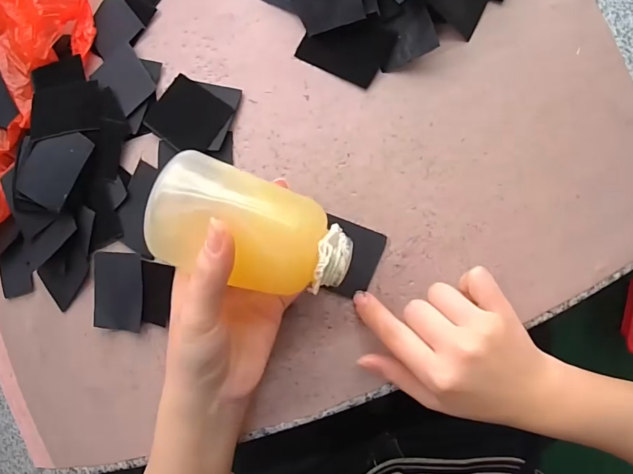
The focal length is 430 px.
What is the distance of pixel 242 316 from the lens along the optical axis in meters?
0.27

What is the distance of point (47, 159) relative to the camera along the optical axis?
0.29 meters

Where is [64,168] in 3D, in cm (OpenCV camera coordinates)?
(-20.6, -5.2, 29.7)

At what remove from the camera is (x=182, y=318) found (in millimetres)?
228

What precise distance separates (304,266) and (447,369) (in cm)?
10.9

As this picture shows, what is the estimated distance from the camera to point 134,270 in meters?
0.32

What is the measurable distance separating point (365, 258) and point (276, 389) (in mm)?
124

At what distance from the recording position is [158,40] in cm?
32.7

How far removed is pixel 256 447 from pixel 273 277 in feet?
1.16

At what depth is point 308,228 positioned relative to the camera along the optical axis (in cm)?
22.1

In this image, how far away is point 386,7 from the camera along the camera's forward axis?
27.8 centimetres

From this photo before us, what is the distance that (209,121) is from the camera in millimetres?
312

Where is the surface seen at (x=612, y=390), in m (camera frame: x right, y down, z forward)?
(0.215, 0.119, 0.242)

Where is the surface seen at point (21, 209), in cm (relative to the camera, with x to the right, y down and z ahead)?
(-26.0, -2.0, 30.6)

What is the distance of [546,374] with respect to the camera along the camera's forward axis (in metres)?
0.25

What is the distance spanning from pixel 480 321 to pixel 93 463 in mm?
383
